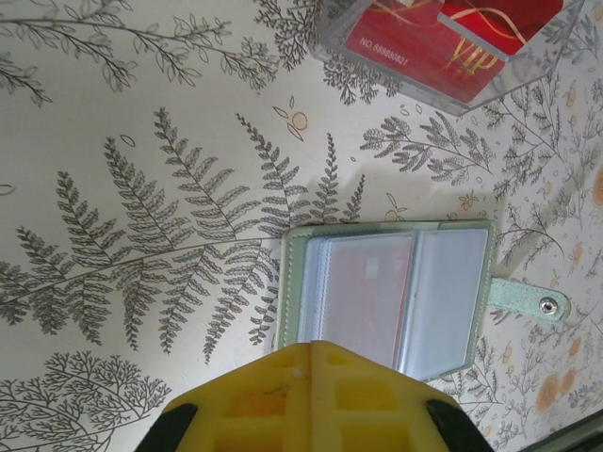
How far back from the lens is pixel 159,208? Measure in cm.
13.4 cm, roughly.
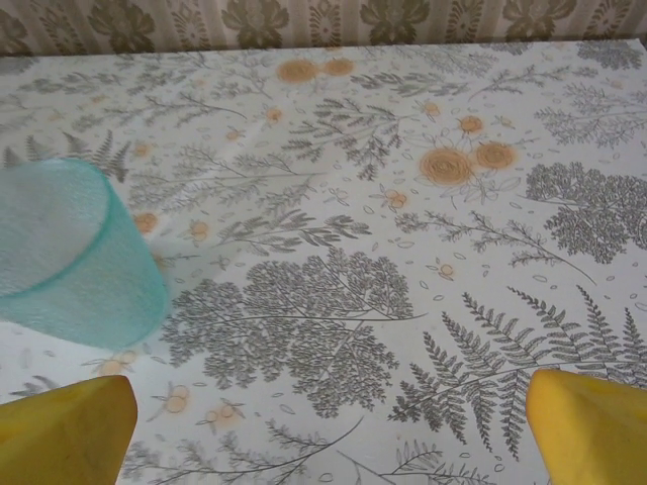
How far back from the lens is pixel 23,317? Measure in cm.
16.4 cm, roughly.
